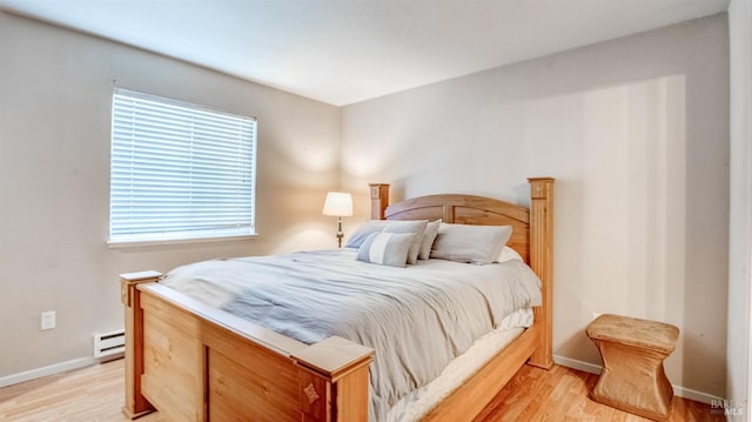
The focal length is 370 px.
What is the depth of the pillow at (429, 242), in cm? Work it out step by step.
Edges: (435, 220), (421, 260)
True size ≈ 32.1 cm
Size in pixels = √((435 − 421)² + (260 − 220)²) = 42 px
Depth = focal length × true size / size in pixels = 370 × 32.1 / 42 = 282.8 cm
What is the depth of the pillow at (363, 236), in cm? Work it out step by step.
Edges: (345, 247), (384, 220)
True size ≈ 42.9 cm
Size in pixels = √((384 − 345)² + (247 − 220)²) = 47 px
Depth = focal length × true size / size in pixels = 370 × 42.9 / 47 = 337.7 cm
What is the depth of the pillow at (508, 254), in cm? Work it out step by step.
Edges: (494, 261), (524, 261)
True size ≈ 22.1 cm
Size in pixels = 524 − 494 = 30 px
Depth = focal length × true size / size in pixels = 370 × 22.1 / 30 = 272.6 cm
